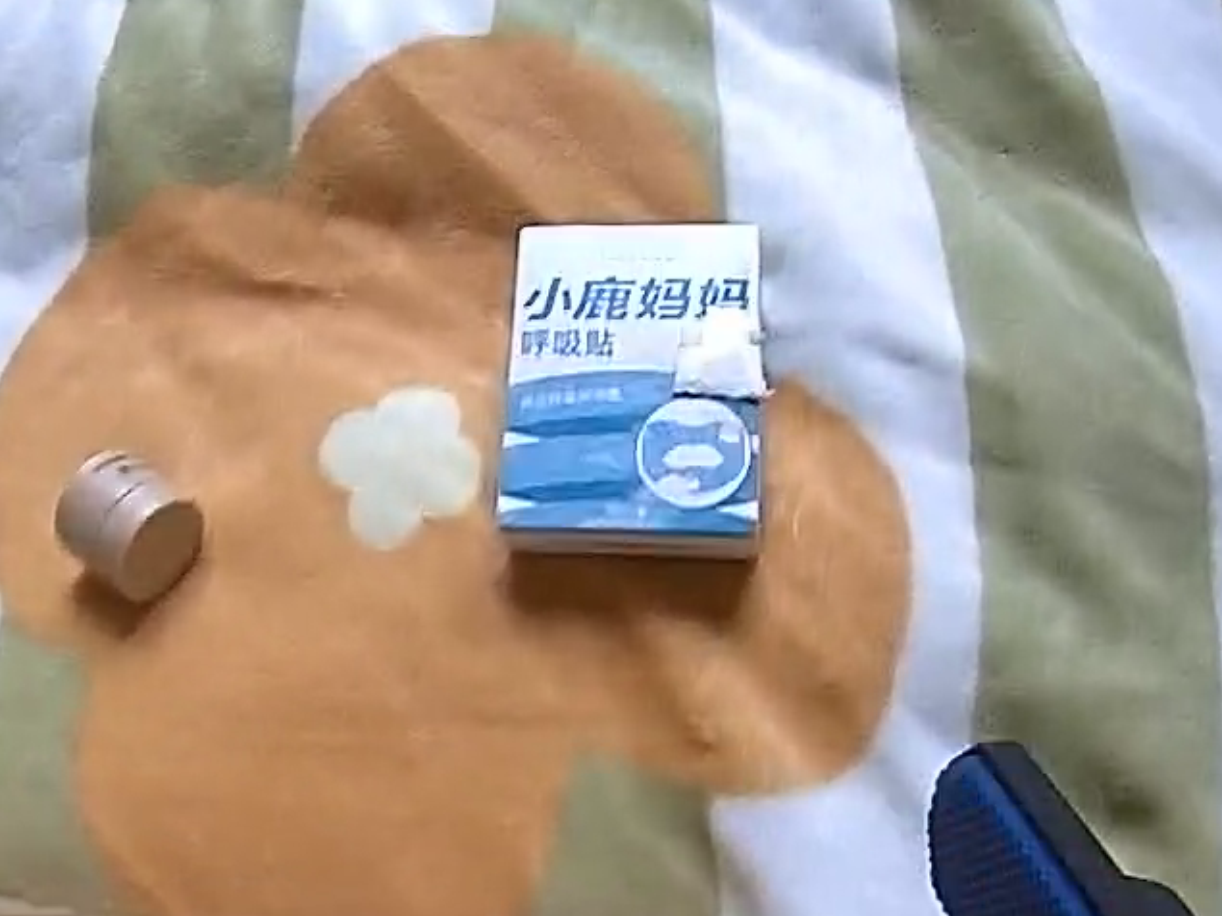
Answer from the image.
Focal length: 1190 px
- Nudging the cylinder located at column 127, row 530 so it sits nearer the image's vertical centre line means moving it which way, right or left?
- Right
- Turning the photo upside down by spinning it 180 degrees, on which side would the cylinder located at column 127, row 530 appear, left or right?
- Right
